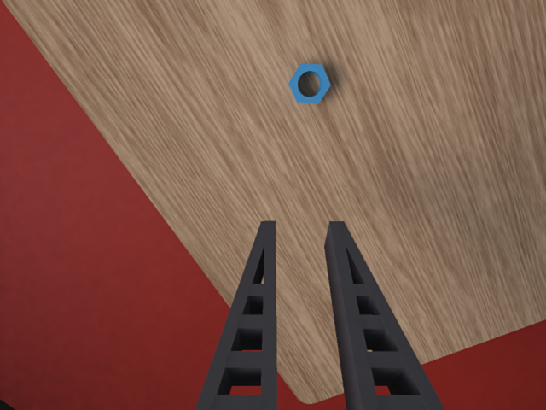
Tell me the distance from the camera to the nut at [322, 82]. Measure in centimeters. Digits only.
15.9
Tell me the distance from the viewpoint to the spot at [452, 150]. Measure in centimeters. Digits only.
18.0
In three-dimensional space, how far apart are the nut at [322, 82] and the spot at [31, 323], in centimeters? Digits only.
27.7
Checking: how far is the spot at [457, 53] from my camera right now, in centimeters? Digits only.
16.1
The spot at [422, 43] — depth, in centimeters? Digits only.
16.0
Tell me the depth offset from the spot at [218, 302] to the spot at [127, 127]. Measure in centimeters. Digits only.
-4.6
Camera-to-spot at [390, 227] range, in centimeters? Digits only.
19.8
